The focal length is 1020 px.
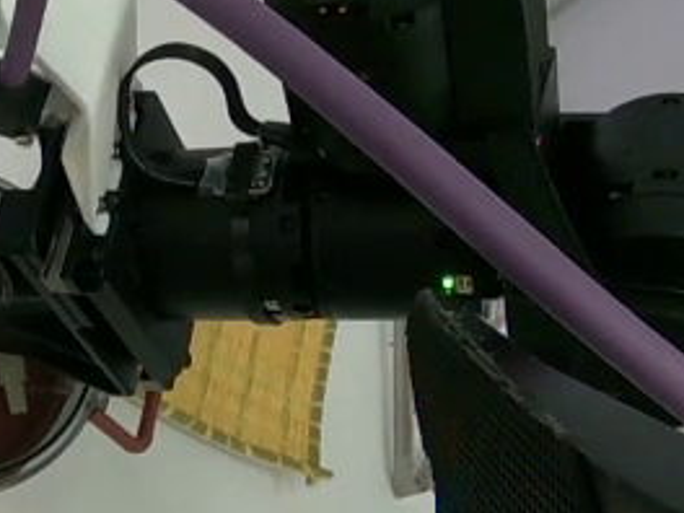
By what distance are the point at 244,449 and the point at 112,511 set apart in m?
0.11

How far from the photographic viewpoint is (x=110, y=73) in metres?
0.28

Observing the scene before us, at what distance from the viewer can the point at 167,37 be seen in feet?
2.78

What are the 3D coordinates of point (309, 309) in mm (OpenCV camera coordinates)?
(-11, 16, 314)

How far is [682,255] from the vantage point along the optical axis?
26.1 cm

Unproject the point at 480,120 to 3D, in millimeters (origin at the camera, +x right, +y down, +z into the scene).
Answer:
(35, -36, 274)

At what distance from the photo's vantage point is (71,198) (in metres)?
0.29

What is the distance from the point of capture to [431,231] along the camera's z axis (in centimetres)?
29.1

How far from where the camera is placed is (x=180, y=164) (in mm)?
315

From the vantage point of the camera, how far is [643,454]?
0.305 feet

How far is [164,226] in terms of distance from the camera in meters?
0.31

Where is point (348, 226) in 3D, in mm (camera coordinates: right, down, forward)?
(1, -9, 296)

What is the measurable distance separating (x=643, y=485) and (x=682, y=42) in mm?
988

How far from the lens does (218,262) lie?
307 mm
